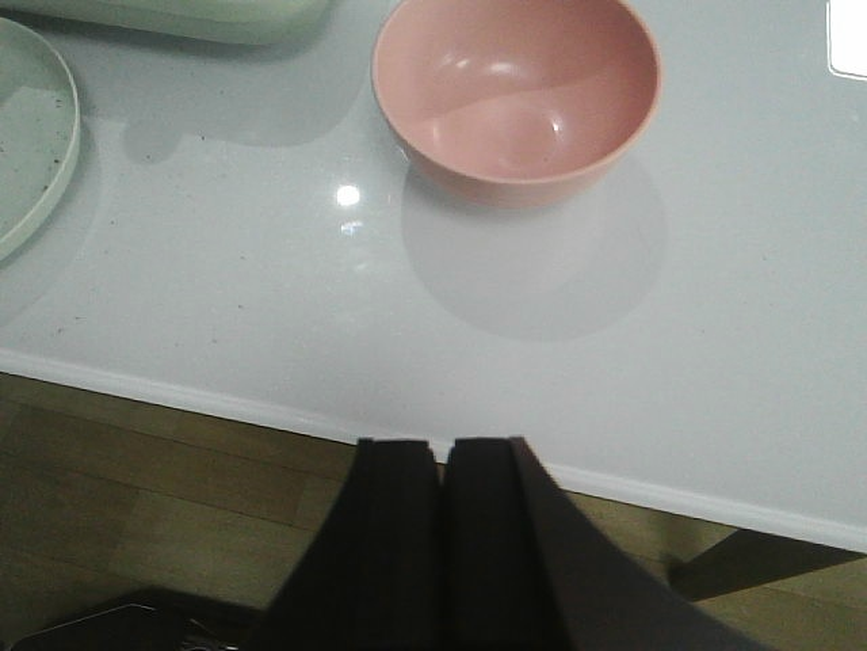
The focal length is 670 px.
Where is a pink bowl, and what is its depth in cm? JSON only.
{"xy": [512, 101], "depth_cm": 36.8}
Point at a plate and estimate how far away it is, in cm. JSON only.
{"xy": [41, 121], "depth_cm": 36.8}
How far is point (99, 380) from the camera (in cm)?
31.7
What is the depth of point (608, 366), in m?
0.316
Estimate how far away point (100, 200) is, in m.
0.354
